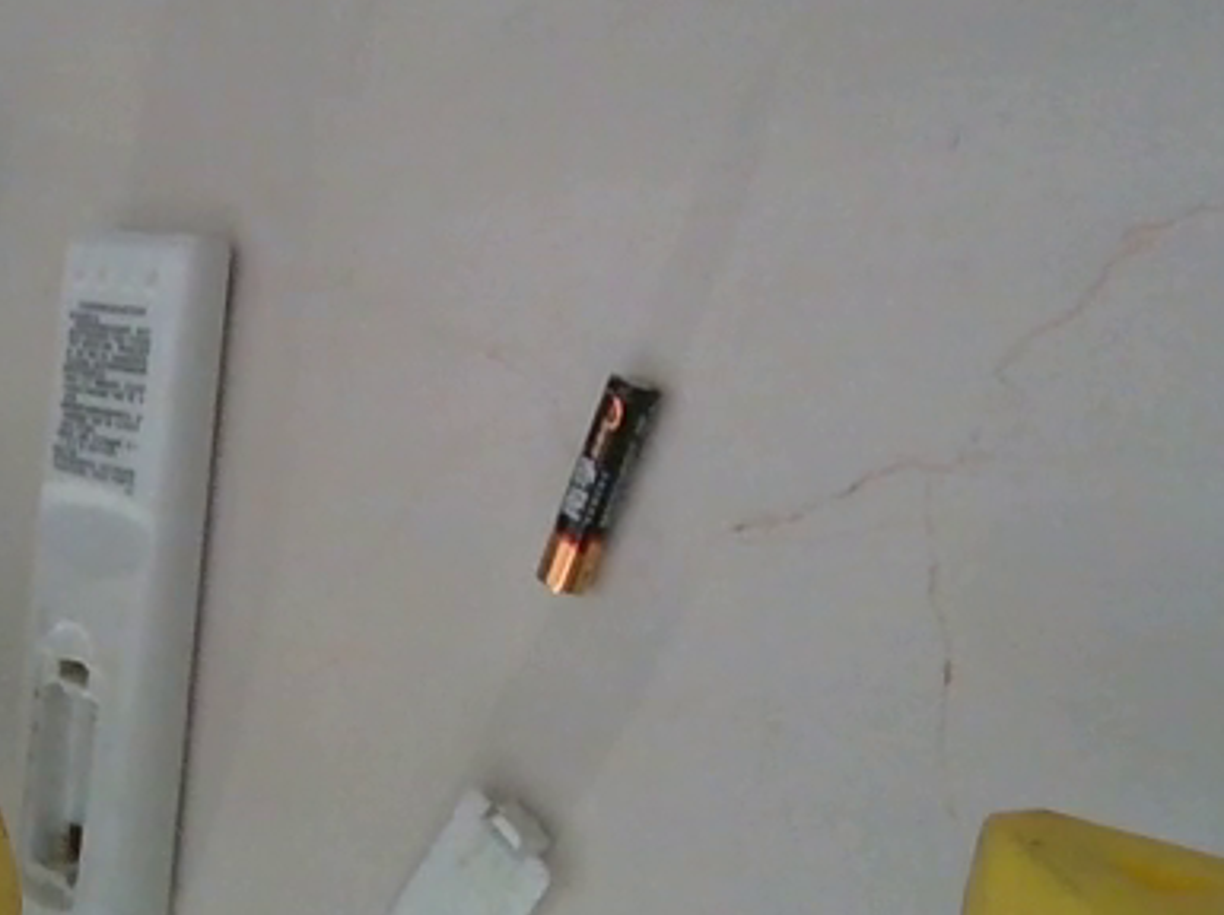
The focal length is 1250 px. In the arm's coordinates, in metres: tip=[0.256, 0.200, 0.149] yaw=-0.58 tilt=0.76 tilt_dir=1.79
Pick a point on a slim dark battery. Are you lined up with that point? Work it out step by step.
Slim dark battery: pixel (577, 548)
Where the gripper would land if lowered straight down: (952, 649)
Offset right in the image ~ -0.067 m
Offset up in the image ~ 0.015 m
Image right, in the arm's axes = (cos(yaw), sin(yaw)) = (cos(-0.58), sin(-0.58)) = (0.836, -0.548)
Image up, in the arm's axes = (-sin(yaw), cos(yaw)) = (0.548, 0.836)
Move = offset right * image right + offset up * image up = -0.067 * (0.836, -0.548) + 0.015 * (0.548, 0.836) = (-0.048, 0.049) m
Goal = tip + move = (0.256, 0.200) + (-0.048, 0.049) = (0.208, 0.249) m
Distance to move = sqrt((-0.048)**2 + 0.049**2) = 0.069 m
Lined up (within 0.02 m)? 0.069 >= 0.02, so no
